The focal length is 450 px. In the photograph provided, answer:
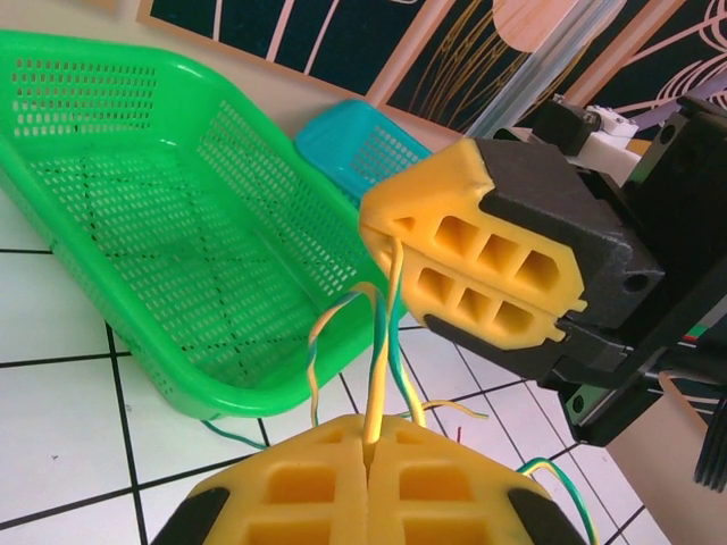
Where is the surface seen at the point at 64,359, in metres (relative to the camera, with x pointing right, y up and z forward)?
(-0.211, -0.060, 0.316)

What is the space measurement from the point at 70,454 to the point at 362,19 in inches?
22.12

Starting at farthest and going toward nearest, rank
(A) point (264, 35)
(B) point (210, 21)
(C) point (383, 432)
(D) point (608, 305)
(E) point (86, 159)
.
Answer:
(A) point (264, 35) → (B) point (210, 21) → (E) point (86, 159) → (D) point (608, 305) → (C) point (383, 432)

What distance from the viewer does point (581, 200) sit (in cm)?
11.8

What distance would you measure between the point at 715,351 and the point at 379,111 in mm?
654

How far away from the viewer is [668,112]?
2.077ft

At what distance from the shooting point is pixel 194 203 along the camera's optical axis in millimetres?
485

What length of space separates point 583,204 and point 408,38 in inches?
23.46

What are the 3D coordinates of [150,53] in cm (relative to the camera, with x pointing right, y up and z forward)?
(-21.5, 22.5, 45.3)

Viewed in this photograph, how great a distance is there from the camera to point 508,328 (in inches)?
5.10

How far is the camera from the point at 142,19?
471 mm

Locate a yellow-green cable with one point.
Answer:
[393, 324]

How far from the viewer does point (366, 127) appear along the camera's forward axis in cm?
68.5

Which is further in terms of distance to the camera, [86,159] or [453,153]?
[86,159]

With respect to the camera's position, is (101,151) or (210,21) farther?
(210,21)

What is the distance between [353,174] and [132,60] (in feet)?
1.167

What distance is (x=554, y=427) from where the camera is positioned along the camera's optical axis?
1.943 feet

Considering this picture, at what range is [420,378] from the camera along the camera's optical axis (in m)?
0.510
